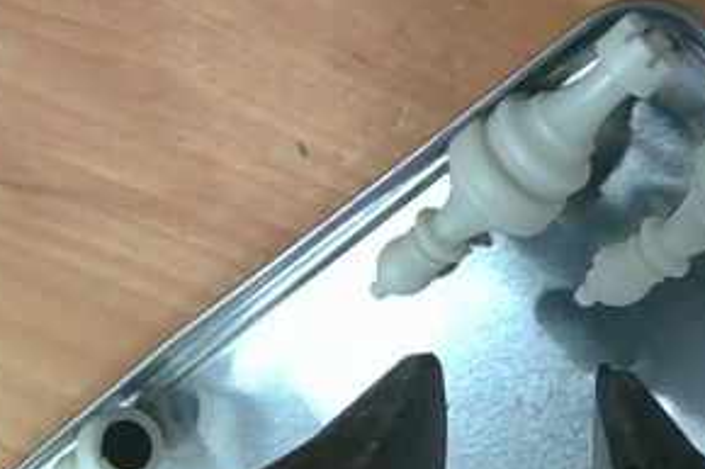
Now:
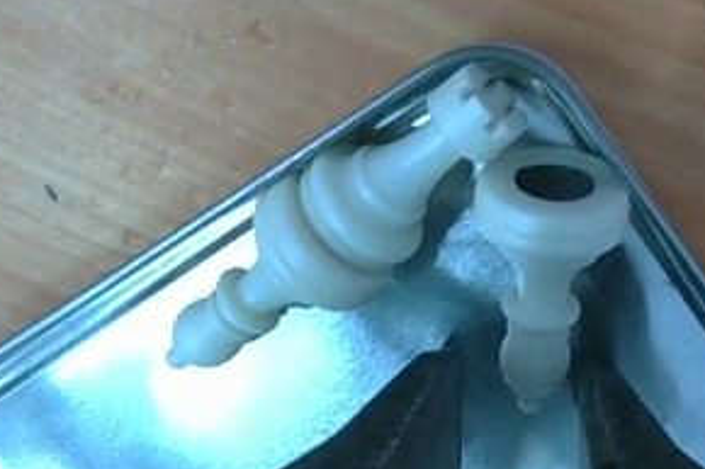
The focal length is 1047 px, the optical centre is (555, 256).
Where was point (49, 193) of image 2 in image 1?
[301, 149]
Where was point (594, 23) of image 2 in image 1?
out of view
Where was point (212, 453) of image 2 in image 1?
hidden
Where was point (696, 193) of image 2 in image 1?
out of view
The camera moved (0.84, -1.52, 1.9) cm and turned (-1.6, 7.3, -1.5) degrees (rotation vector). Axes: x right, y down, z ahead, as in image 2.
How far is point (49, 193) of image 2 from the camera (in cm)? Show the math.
Match in image 1: (301, 149)
Lens distortion: small
With the camera's turn undone = (301, 149) rotated by (1.6, -7.3, 1.5) degrees = (157, 106)
Shift in x = 157 - 49 = 108 px
Pixels from centre = 157 - 555 = -398 px
Depth = (focal length * move right - pixels from centre * move ahead) / shift = (1047 * 0.84 - (-398) * 1.9) / 108 = (879.48 - (-756.2)) / 108 = 1635.68 / 108 = 15.1 cm
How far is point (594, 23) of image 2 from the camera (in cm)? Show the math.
Match in image 1: out of view, so can't triangulate
Depth by eye ~ 13.4 cm
